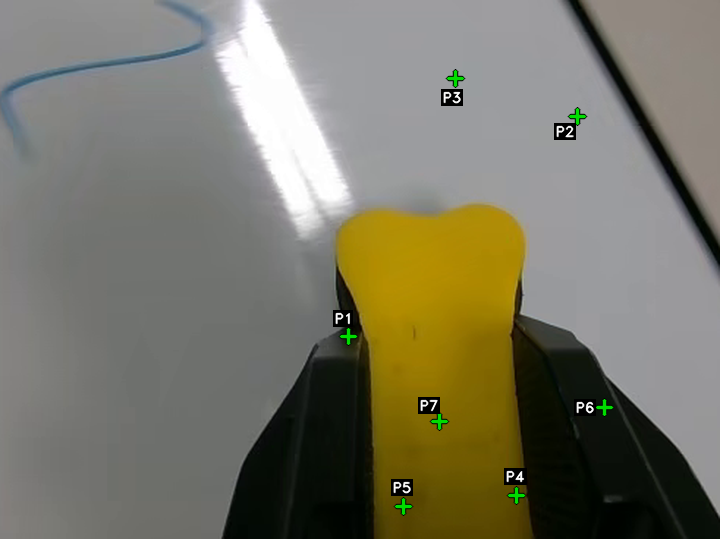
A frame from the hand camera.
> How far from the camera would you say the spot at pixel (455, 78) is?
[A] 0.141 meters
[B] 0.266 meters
A
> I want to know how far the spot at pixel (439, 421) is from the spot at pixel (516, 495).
0.015 meters
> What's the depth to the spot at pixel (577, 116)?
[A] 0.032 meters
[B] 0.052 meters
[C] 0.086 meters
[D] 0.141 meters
D
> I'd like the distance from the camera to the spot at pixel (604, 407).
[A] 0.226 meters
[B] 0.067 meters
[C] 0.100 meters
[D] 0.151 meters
B
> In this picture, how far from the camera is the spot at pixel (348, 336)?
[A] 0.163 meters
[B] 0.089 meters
B
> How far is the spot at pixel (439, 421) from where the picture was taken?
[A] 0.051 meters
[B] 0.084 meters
B
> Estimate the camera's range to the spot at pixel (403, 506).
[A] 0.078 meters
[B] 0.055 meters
A
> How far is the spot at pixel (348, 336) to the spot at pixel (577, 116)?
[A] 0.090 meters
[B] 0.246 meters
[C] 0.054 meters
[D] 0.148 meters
A
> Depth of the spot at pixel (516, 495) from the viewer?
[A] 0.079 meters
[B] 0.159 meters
A
